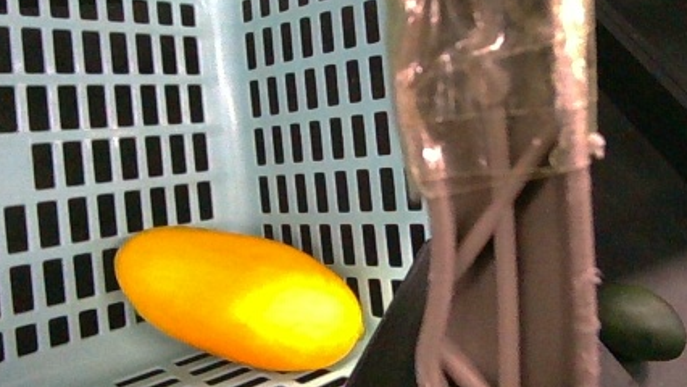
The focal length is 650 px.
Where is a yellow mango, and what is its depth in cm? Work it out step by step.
Location: (249, 299)
Opposite edges: (117, 260), (361, 332)
Apparent span = sqrt((361 - 117)^2 + (332 - 260)^2) = 254 px
Real span: about 11.7 cm
Depth = focal length * real span / apparent span = 650 * 11.7 / 254 = 29.9 cm
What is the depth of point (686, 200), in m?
0.76
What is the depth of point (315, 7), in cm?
29.9
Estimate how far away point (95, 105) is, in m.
0.30
